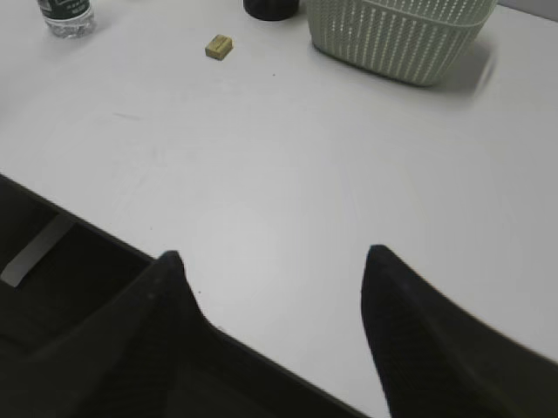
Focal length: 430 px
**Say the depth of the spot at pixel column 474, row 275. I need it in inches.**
About 14.5 inches from the camera.

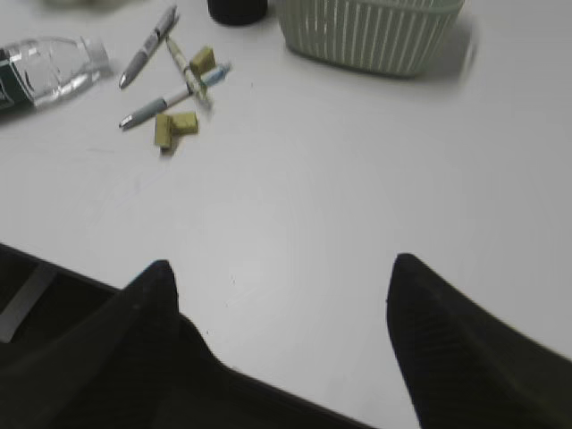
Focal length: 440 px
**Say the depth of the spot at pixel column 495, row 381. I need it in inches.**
About 2.6 inches from the camera.

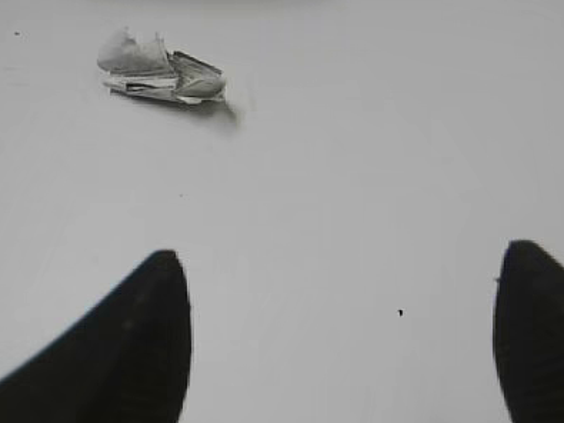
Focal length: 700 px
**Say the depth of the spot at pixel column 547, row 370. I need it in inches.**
About 3.8 inches from the camera.

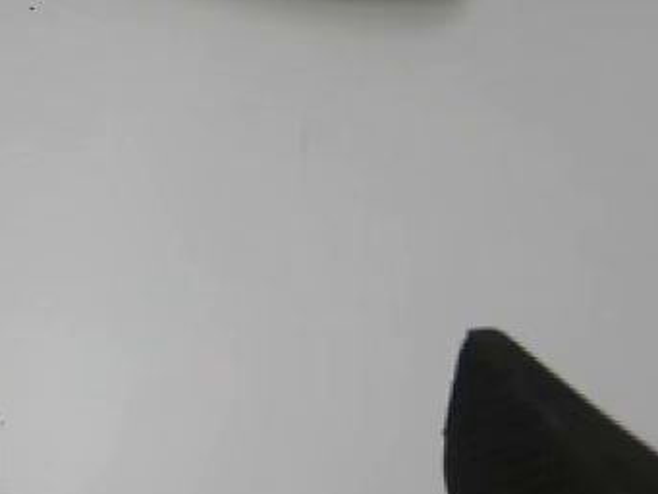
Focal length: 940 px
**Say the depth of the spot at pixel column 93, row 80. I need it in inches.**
About 18.2 inches from the camera.

